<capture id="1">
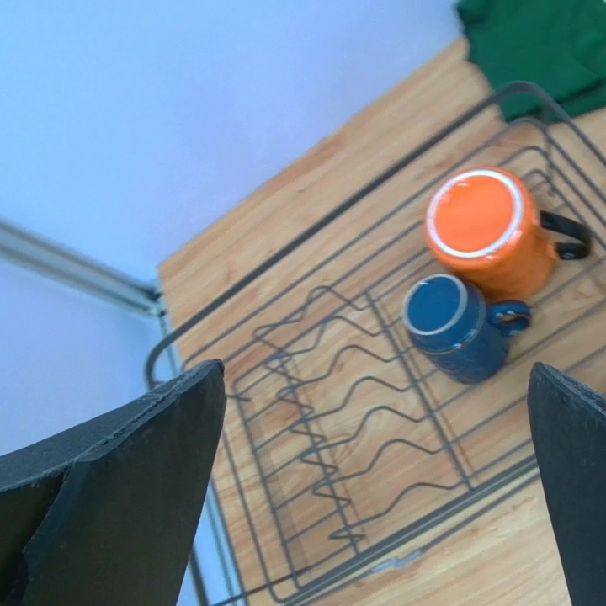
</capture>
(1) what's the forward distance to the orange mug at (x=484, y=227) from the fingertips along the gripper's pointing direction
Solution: Something like 21.5 cm.
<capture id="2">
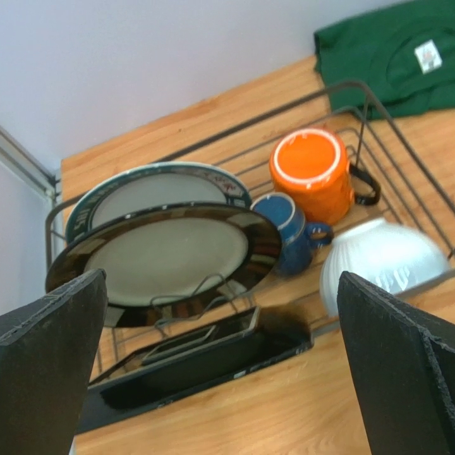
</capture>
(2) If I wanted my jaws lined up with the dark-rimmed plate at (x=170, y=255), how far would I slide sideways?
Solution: That's 5.1 cm to the left.
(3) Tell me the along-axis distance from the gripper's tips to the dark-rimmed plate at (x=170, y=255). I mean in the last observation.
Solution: 15.3 cm ahead.
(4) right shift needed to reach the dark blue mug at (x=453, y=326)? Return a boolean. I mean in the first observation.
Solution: true
